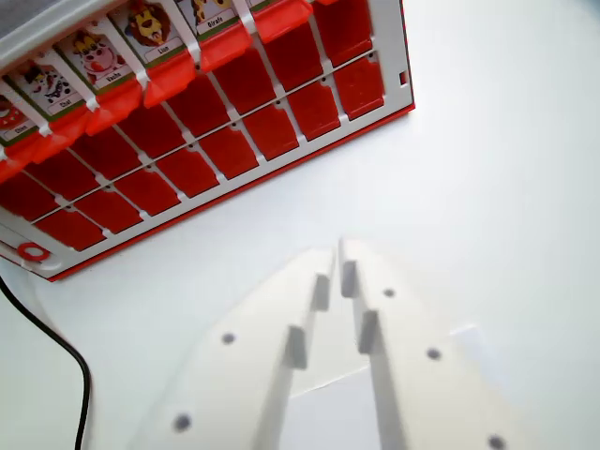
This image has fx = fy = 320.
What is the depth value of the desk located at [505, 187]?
8.6 inches
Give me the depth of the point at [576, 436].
8.5 inches
